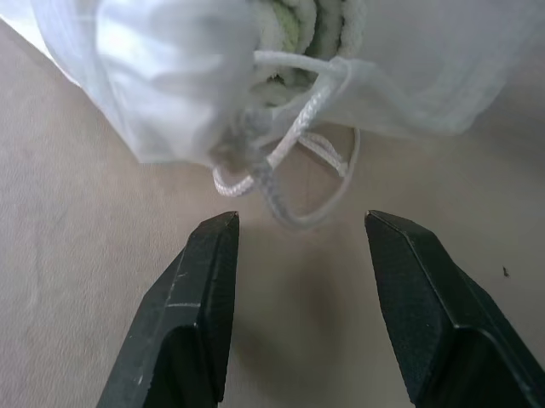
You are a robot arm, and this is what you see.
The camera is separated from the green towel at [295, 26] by 0.09 meters.
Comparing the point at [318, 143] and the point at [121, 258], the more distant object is the point at [318, 143].
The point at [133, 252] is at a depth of 0.10 meters.
